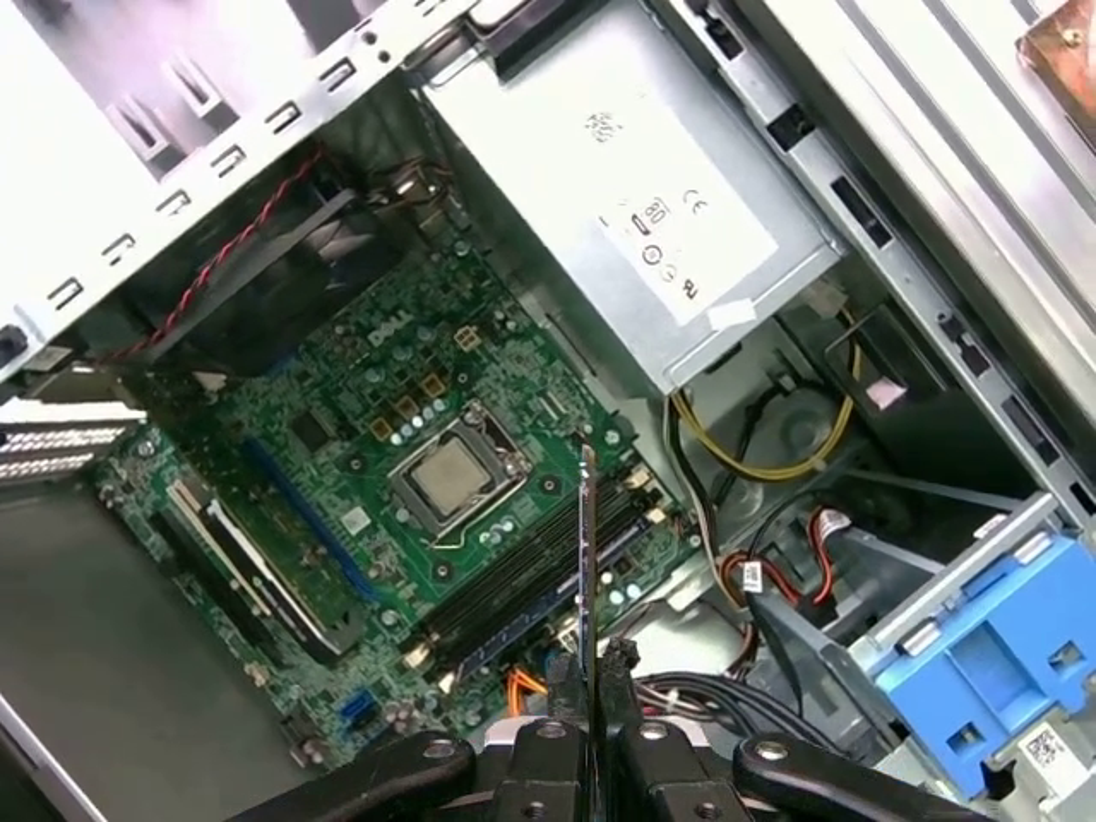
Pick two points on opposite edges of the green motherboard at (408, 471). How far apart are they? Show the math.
Actual span ≈ 24.3 cm
Edges: (209, 624), (563, 354)
Apparent span = √((563 − 209)² + (624 − 354)²) = 445 px
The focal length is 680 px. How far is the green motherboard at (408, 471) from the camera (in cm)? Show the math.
Depth = focal length × actual span ÷ apparent span = 680 × 24.3 ÷ 445 = 37.1 cm
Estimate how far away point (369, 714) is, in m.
0.366
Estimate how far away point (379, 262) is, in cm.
29.9
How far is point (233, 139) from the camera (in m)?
0.211
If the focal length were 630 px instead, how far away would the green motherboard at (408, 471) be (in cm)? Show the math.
Depth = focal length × actual span ÷ apparent span = 630 × 24.3 ÷ 445 = 34.4 cm
